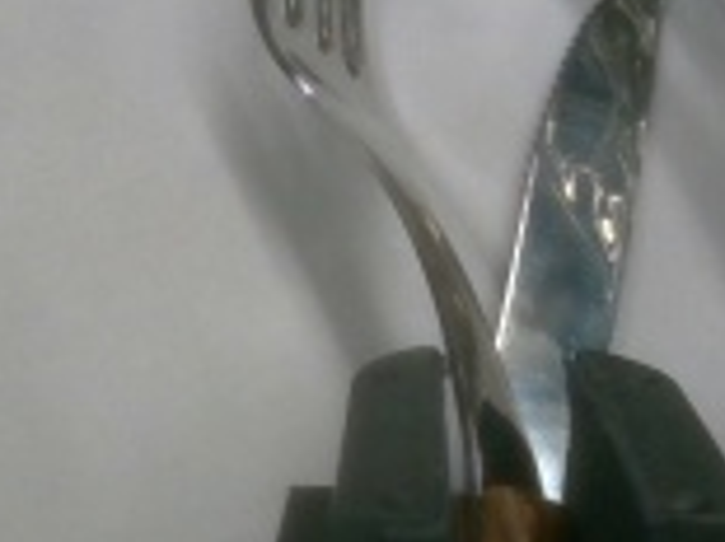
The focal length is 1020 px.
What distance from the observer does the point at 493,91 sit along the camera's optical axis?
14.8cm

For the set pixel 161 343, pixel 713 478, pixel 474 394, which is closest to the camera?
pixel 713 478

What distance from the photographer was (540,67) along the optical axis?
0.490ft

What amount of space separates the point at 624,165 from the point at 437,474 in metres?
0.068

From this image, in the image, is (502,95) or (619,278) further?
(502,95)

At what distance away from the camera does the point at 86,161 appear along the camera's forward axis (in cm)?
14.1

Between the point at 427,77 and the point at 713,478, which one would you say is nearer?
the point at 713,478

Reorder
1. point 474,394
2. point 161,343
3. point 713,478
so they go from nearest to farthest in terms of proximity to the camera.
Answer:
point 713,478 < point 474,394 < point 161,343

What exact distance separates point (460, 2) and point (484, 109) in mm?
19

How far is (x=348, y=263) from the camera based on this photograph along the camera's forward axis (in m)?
0.136

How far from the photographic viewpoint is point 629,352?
4.98 inches

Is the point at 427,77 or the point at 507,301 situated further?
the point at 427,77

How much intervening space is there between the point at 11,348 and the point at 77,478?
1.9 cm

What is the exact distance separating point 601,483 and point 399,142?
7.2 centimetres

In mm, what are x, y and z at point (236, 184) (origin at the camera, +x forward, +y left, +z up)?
(140, 17, 11)

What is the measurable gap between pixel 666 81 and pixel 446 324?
5.8 cm

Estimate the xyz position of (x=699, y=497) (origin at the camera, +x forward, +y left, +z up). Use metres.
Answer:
(0.072, -0.025, -0.017)

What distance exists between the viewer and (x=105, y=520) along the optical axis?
12.2 centimetres

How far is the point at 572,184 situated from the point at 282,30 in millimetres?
47

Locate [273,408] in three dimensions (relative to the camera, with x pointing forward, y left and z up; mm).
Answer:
(128, 11, -18)

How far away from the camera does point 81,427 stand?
0.126m

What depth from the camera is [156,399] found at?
0.420 feet

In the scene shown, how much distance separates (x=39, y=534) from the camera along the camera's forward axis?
0.121m
